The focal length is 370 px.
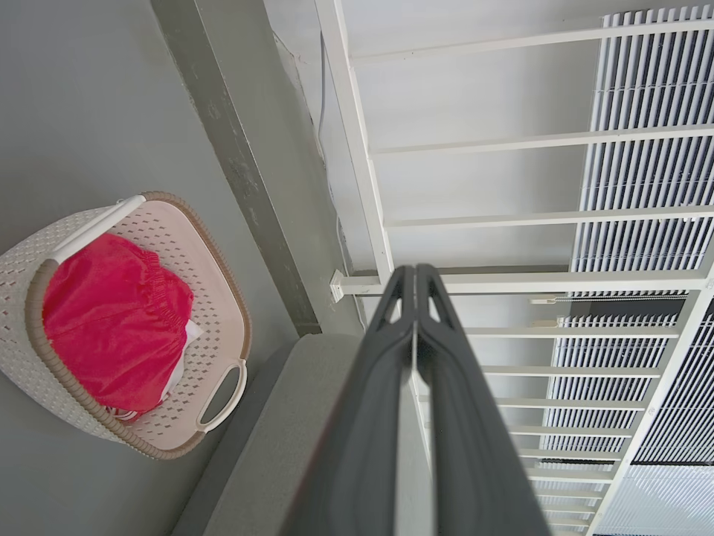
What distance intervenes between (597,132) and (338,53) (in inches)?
20.92

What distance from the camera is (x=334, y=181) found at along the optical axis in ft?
3.56

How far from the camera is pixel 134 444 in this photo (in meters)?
0.38

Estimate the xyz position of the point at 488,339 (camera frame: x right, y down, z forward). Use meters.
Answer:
(0.439, 0.239, 1.177)

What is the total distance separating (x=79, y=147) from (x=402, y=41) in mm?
608

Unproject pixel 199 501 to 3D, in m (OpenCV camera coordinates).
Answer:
(-0.239, 0.357, 0.585)

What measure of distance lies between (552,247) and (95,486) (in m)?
1.05

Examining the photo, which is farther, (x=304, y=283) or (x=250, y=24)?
(x=304, y=283)

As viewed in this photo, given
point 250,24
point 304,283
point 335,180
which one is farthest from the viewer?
point 335,180

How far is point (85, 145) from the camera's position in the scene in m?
0.50

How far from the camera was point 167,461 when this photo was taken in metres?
0.60

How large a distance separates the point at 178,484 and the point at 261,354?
29.6 cm

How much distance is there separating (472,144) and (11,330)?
73.6 centimetres

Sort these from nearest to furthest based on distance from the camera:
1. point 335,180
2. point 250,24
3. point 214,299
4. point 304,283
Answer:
point 214,299 → point 250,24 → point 304,283 → point 335,180

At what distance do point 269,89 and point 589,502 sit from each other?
5.980 ft

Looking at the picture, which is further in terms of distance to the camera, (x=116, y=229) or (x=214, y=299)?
(x=214, y=299)

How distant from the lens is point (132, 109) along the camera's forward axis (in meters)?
0.56

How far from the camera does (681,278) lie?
2.545ft

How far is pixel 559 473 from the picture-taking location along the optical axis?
130.2 centimetres

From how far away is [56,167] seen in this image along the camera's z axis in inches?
18.16

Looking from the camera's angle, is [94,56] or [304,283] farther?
[304,283]

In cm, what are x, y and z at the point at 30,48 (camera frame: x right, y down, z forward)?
(-37.5, -25.2, 43.0)

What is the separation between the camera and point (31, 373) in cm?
35.9
